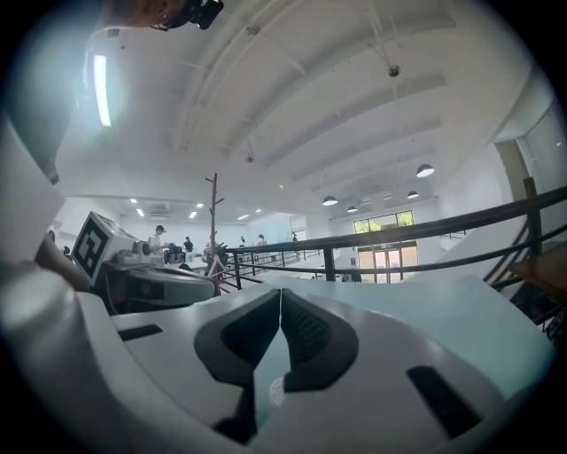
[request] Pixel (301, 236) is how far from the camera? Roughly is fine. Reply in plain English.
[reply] It's 19 ft away.
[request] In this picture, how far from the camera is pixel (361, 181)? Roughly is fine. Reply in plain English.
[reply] Roughly 17 ft from the viewpoint.
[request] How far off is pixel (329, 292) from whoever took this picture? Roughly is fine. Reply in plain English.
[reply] Its depth is about 2 ft.
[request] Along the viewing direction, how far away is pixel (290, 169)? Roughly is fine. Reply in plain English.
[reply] The depth is 16 ft.
